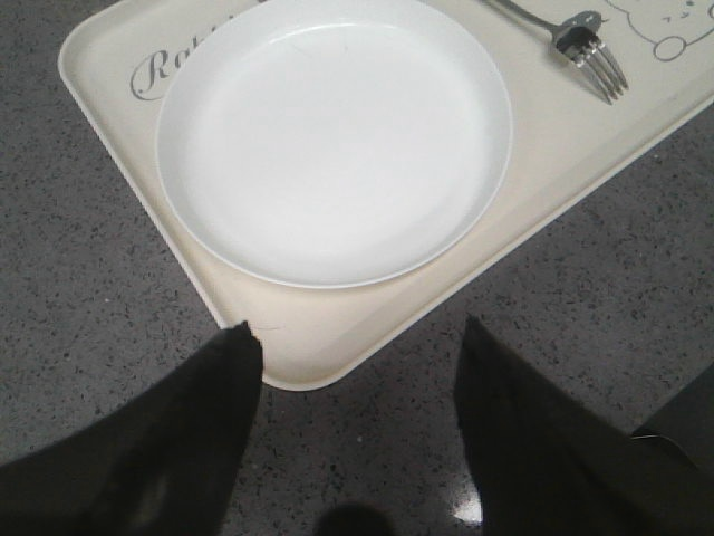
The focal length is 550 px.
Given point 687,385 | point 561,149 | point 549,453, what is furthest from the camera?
point 561,149

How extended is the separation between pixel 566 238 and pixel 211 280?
0.584 feet

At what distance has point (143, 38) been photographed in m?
0.341

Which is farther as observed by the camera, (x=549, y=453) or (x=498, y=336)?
(x=498, y=336)

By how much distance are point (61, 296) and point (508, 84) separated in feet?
0.865

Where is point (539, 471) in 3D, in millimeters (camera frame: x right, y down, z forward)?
(27, 34, 82)

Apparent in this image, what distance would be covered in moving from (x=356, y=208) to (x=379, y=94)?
0.242 feet

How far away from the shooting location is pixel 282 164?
0.298 metres

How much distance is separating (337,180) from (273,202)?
0.036 m

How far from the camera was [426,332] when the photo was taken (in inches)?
10.19

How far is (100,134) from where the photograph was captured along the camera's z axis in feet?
0.986

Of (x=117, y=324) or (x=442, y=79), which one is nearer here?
(x=117, y=324)

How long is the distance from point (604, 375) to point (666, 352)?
31mm

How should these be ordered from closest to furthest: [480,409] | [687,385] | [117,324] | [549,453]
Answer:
[549,453], [480,409], [687,385], [117,324]

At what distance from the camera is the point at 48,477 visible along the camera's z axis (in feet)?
0.215

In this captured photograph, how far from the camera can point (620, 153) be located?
29.0 centimetres

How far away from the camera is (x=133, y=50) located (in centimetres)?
33.8

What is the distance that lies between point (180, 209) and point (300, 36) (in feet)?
0.443

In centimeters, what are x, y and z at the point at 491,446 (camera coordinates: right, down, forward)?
(2.4, 3.7, 10.0)

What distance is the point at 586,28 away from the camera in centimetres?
30.9

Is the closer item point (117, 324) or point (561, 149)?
point (117, 324)

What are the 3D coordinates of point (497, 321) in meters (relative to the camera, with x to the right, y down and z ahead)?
(0.066, 0.037, 0.260)

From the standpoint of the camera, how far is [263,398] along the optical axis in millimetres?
249
